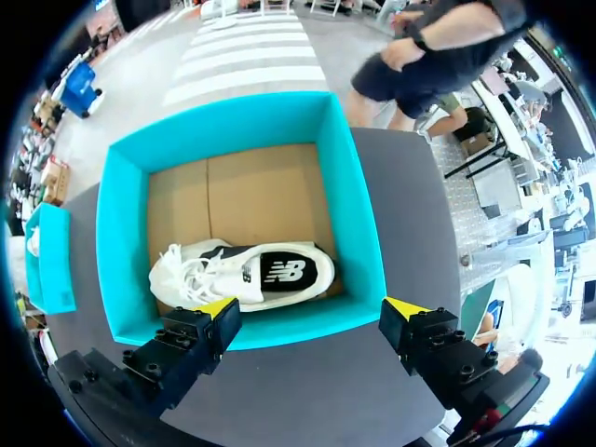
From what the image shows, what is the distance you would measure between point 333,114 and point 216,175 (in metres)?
0.228

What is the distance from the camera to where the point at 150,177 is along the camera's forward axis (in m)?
0.295

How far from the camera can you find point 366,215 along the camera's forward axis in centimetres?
21.0

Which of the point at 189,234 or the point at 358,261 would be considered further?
the point at 189,234

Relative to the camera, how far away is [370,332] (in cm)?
32.5

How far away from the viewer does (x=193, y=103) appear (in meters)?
1.145

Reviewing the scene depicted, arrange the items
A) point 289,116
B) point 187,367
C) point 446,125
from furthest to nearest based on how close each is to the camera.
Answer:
point 446,125
point 289,116
point 187,367

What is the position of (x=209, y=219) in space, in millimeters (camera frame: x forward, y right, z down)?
(309, -176, -17)

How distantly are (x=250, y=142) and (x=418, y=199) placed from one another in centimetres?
36.6

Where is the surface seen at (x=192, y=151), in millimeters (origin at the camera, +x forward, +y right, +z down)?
(282, -211, -138)

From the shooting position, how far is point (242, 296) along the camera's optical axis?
21.0 cm

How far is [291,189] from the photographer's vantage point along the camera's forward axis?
0.338 m

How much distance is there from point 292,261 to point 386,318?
189 mm

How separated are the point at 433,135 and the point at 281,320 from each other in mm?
1678

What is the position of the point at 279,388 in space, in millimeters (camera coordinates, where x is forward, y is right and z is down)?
(283, -60, 308)

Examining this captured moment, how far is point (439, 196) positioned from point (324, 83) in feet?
5.090

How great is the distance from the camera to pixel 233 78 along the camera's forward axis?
1.237 m

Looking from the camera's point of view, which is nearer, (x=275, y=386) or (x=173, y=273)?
(x=173, y=273)

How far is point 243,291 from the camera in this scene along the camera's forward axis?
0.210 meters

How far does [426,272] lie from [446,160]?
1.611 m

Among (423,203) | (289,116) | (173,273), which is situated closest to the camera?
(173,273)

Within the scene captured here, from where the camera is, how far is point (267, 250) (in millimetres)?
231

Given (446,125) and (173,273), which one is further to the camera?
(446,125)
